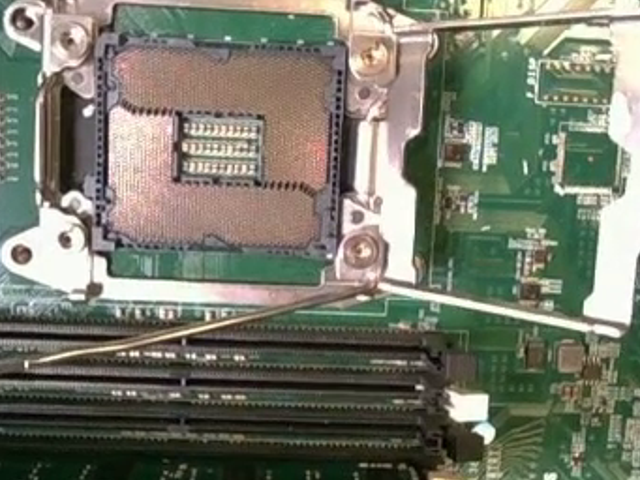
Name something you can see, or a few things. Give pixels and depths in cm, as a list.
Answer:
- open CPU socket [218, 150]: 18.0 cm
- ram [100, 475]: 17.3 cm

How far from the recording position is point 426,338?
0.181 m

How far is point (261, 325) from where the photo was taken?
0.608 feet

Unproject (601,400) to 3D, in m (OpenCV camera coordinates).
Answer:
(0.074, 0.042, 0.194)

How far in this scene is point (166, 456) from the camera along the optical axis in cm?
18.5

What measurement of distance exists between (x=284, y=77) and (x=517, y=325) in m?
0.086

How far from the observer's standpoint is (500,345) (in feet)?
0.626

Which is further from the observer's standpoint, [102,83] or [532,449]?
[532,449]

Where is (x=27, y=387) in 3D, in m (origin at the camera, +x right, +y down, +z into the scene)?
(-0.073, 0.037, 0.185)

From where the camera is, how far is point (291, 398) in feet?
0.614

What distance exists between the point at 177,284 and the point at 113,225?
0.021 meters

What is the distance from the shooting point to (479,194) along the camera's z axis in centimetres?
18.6

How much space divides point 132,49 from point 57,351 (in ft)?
0.250

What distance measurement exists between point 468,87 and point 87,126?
3.68 inches

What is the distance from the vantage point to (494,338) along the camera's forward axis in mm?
190

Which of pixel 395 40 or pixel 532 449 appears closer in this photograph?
pixel 395 40

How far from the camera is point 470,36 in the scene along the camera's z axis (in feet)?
0.593
